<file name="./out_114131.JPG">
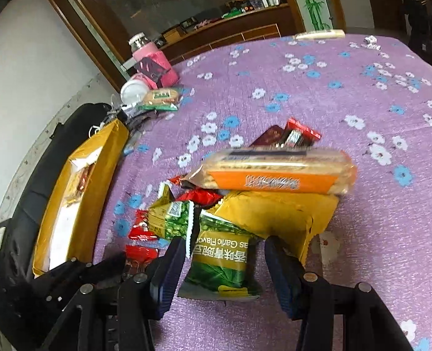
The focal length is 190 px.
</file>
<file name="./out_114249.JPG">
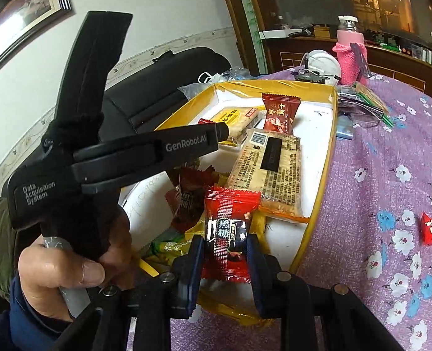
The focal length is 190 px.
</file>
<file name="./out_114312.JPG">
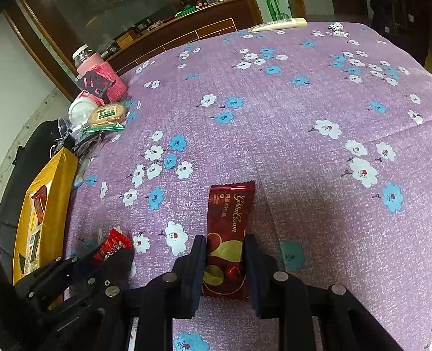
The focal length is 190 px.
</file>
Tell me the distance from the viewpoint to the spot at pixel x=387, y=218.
90 millimetres
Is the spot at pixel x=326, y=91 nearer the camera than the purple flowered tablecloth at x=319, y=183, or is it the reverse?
The purple flowered tablecloth at x=319, y=183
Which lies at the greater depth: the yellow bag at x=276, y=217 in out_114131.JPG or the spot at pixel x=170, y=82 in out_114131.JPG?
The spot at pixel x=170, y=82 in out_114131.JPG
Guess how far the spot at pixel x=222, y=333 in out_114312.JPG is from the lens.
92 millimetres
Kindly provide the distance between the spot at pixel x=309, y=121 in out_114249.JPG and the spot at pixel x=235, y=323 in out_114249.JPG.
262 millimetres
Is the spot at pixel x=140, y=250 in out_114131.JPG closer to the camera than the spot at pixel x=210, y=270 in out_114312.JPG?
No
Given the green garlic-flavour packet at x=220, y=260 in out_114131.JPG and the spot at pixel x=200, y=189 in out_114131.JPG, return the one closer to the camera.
The green garlic-flavour packet at x=220, y=260 in out_114131.JPG
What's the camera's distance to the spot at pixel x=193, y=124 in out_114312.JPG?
218 millimetres
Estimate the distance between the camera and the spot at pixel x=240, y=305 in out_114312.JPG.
101 millimetres
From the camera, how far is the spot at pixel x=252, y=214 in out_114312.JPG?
133 millimetres
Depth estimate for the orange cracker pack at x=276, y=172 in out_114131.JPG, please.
115 millimetres
